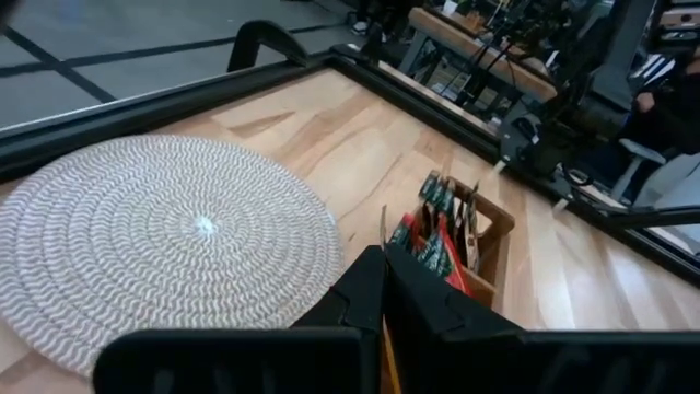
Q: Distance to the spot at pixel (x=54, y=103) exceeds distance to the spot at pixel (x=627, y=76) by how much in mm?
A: Roughly 947 mm farther from the camera.
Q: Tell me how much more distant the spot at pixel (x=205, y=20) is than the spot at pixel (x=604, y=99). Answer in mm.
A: 2271 mm.
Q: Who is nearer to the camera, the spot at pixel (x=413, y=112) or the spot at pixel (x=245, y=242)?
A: The spot at pixel (x=245, y=242), it seems.
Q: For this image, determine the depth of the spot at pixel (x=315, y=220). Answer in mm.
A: Approximately 274 mm.
